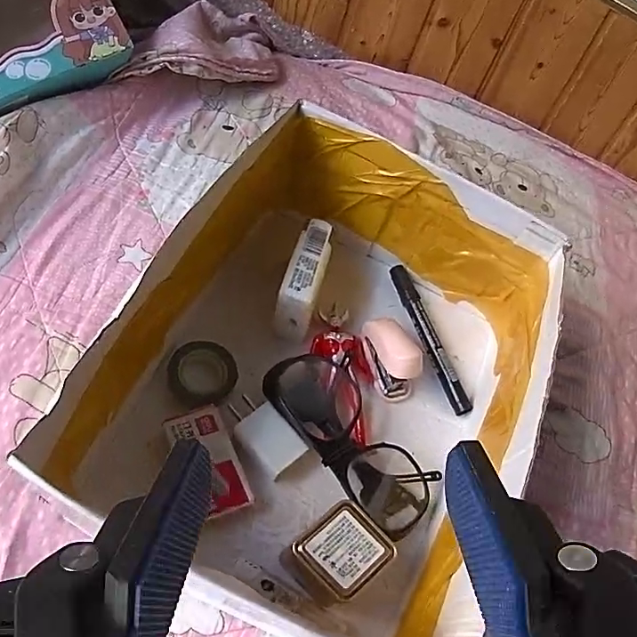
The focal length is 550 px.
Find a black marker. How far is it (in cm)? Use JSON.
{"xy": [399, 274], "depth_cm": 45.2}
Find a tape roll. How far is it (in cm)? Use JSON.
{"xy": [201, 366], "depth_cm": 37.3}
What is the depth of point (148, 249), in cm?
42.1
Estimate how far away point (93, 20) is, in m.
0.435
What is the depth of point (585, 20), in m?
0.501
